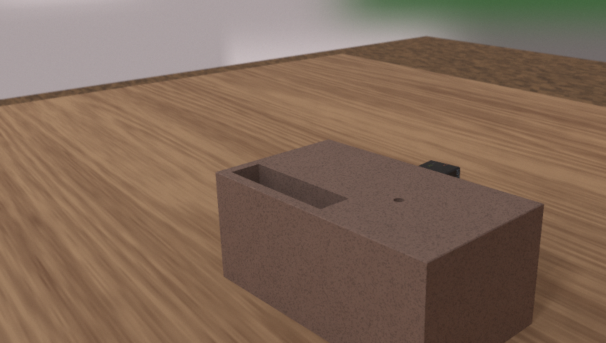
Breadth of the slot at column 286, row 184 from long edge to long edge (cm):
2
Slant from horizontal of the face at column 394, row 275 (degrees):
90
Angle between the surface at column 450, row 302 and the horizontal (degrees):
90
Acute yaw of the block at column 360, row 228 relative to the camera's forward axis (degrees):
40
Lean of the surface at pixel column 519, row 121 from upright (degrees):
90
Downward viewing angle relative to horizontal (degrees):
20
